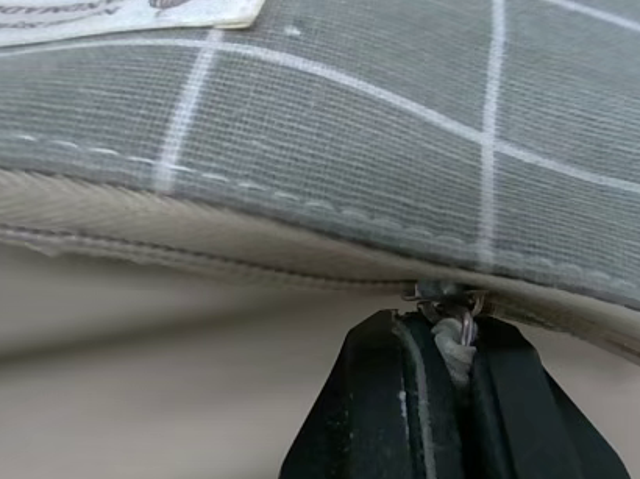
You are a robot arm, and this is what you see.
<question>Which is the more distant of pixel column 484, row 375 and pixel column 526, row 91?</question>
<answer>pixel column 526, row 91</answer>
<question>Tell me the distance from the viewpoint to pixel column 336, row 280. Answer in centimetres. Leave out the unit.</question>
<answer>7.9</answer>
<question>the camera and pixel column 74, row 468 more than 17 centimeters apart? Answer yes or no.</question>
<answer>no</answer>
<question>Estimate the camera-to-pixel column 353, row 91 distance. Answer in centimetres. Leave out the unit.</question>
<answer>8.2</answer>
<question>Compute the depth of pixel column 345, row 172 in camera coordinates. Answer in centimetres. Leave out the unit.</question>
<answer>7.5</answer>
